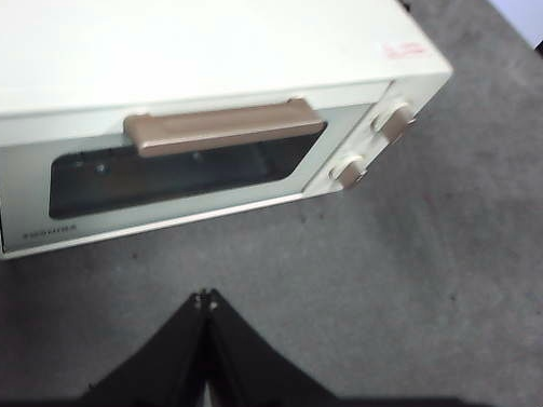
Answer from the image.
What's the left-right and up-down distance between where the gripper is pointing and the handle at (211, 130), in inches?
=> Lining up the fingers on the handle at (211, 130) means moving them 0.1 inches to the right and 0.4 inches up.
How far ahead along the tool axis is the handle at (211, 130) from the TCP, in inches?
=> The remaining forward travel before the fingers are even with the handle at (211, 130) is 7.7 inches.
